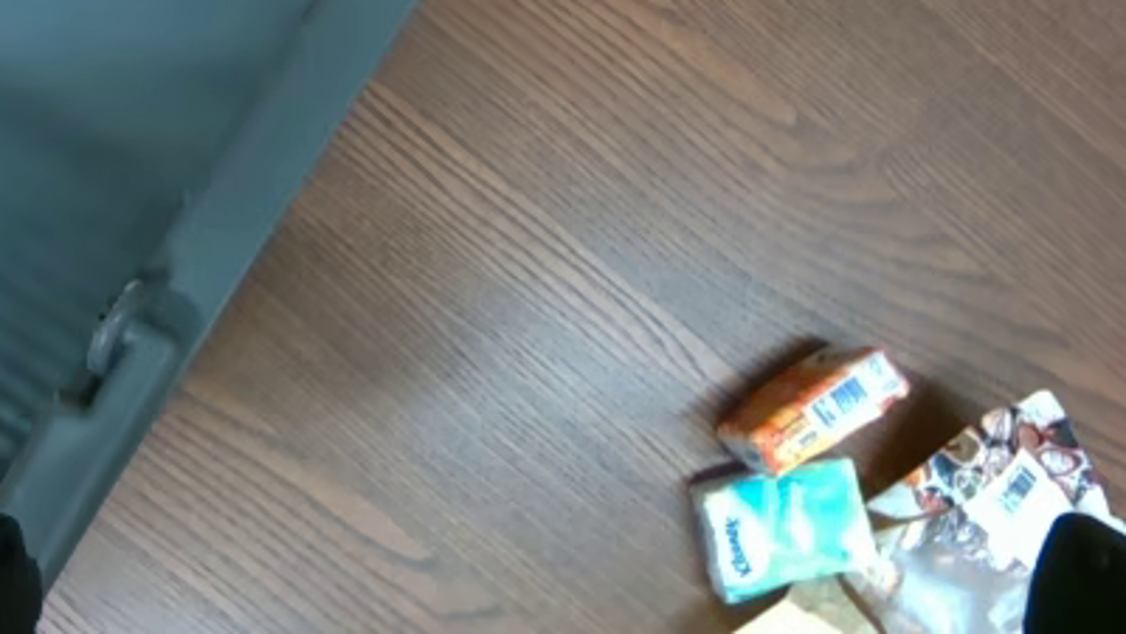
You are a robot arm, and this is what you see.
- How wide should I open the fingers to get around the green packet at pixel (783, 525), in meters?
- 0.048 m
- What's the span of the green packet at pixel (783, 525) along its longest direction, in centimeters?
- 7.7 cm
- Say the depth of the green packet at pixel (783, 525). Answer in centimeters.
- 42.5 cm
